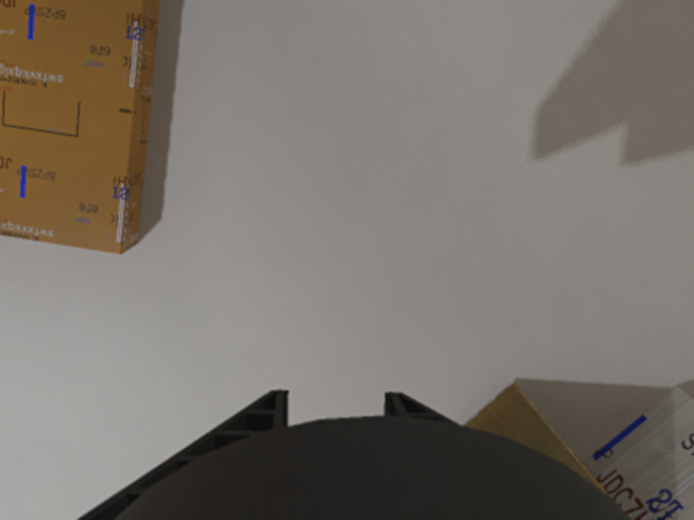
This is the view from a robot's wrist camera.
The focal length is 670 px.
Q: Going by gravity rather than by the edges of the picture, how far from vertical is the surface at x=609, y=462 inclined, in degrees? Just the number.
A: 0
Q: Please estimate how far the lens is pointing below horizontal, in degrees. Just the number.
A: 77
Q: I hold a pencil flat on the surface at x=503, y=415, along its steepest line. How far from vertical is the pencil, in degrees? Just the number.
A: 33
